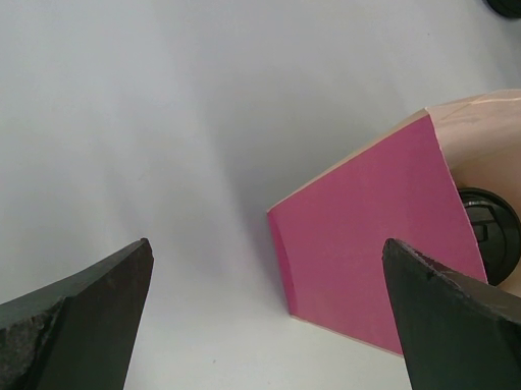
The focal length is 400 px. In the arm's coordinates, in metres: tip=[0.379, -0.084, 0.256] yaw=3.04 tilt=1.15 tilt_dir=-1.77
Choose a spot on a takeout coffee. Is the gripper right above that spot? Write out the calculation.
Takeout coffee: pixel (491, 235)
Where the gripper would land: (211, 278)
Gap right in the picture ≈ 0.213 m
Gap up in the picture ≈ 0.029 m
Picture right, in the arm's axes = (cos(yaw), sin(yaw)) = (cos(3.04), sin(3.04)) = (-0.995, 0.101)
Picture up, in the arm's axes = (-sin(yaw), cos(yaw)) = (-0.101, -0.995)
Move = gap right * picture right + gap up * picture up = 0.213 * (-0.995, 0.101) + 0.029 * (-0.101, -0.995) = (-0.215, -0.007) m
Goal = tip + move = (0.379, -0.084) + (-0.215, -0.007) = (0.164, -0.091) m
Length of the move = sqrt((-0.215)^2 + (-0.007)^2) = 0.215 m
Lined up (within 0.02 m)? 0.215 >= 0.02, so no
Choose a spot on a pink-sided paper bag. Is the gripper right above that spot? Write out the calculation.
Pink-sided paper bag: pixel (369, 251)
Where the gripper would land: (211, 278)
Gap right in the picture ≈ 0.071 m
Gap up in the picture ≈ 0.006 m
Picture right, in the arm's axes = (cos(yaw), sin(yaw)) = (cos(3.04), sin(3.04)) = (-0.995, 0.101)
Picture up, in the arm's axes = (-sin(yaw), cos(yaw)) = (-0.101, -0.995)
Move = gap right * picture right + gap up * picture up = 0.071 * (-0.995, 0.101) + 0.006 * (-0.101, -0.995) = (-0.071, 0.001) m
Goal = tip + move = (0.379, -0.084) + (-0.071, 0.001) = (0.308, -0.083) m
Length of the move = sqrt((-0.071)^2 + 0.001^2) = 0.071 m
Lined up (within 0.02 m)? 0.071 >= 0.02, so no
